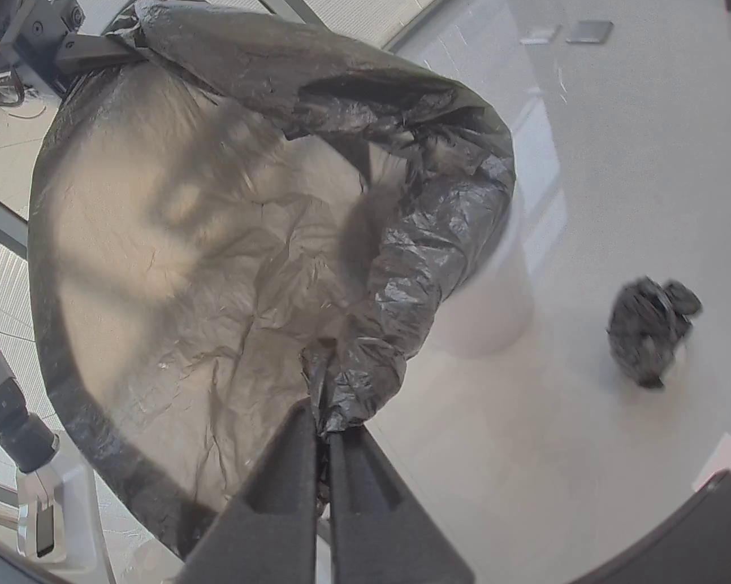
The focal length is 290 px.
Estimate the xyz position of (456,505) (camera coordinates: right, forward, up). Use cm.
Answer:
(13.4, 36.3, -29.8)

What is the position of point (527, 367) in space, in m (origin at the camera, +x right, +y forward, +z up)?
(0.233, 0.397, -0.112)

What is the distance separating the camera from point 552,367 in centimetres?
37.6

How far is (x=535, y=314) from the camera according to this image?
419 mm

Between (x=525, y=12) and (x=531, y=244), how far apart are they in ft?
3.341

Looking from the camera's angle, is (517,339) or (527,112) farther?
(527,112)

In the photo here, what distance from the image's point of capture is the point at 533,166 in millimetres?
515

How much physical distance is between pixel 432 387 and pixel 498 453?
142mm

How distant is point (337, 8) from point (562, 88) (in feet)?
3.587

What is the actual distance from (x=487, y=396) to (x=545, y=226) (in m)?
0.293

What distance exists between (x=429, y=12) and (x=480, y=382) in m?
1.684

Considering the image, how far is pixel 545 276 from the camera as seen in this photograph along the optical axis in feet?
1.414

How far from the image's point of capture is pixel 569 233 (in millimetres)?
430

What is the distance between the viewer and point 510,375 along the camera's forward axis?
40.7 cm

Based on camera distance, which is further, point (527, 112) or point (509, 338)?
point (527, 112)

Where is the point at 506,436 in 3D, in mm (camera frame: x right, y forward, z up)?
(197, 373, -200)

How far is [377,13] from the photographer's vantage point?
3.434 feet

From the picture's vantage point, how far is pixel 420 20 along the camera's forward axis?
3.575ft

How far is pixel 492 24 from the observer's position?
2.656 ft

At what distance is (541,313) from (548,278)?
57mm
